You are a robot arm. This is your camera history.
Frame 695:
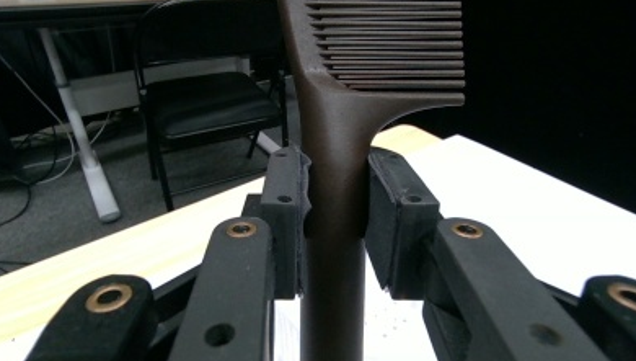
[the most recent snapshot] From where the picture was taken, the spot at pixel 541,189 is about 18.7 in away.
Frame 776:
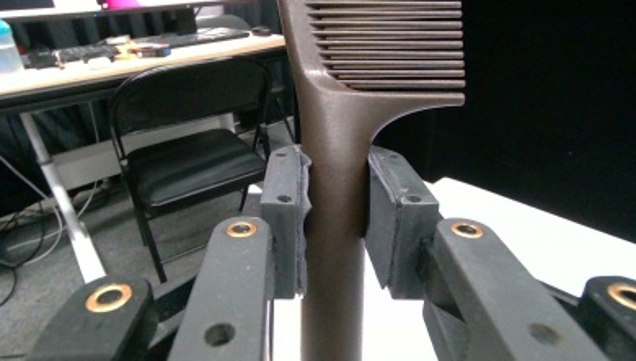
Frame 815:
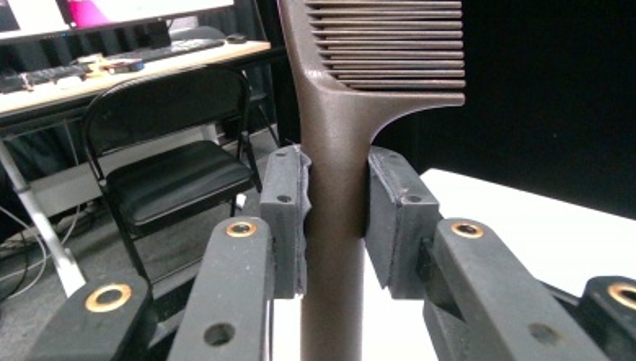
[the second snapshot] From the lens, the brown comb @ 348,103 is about 3.8 in away.
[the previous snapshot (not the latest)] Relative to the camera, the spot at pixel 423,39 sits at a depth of 3.8 in.
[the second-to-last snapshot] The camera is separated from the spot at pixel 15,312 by 44.8 in.
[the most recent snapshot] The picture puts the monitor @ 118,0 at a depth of 49.3 in.
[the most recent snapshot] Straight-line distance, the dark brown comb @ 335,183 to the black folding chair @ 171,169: 45.1 in.
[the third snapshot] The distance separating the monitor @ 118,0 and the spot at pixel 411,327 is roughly 57.8 in.
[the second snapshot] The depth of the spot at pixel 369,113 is 3.8 in.
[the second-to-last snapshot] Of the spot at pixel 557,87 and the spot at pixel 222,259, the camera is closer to the spot at pixel 222,259.
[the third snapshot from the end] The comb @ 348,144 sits 3.9 in from the camera.
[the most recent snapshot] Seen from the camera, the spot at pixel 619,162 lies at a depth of 25.4 in.
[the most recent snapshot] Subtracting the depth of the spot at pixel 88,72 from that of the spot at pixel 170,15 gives 12.0 in.
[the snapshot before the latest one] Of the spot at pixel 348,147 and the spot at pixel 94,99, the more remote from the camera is the spot at pixel 94,99.
